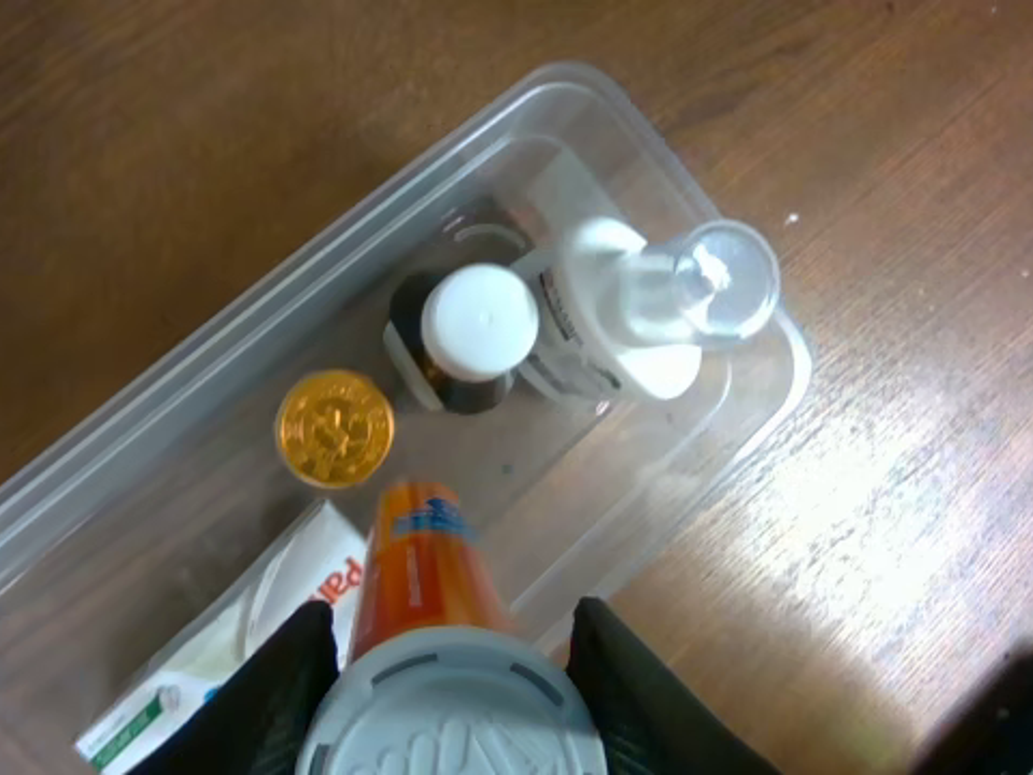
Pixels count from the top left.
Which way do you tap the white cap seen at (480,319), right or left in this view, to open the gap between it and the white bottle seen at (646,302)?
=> Left.
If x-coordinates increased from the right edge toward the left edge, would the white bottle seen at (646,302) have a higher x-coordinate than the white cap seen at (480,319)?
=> No.
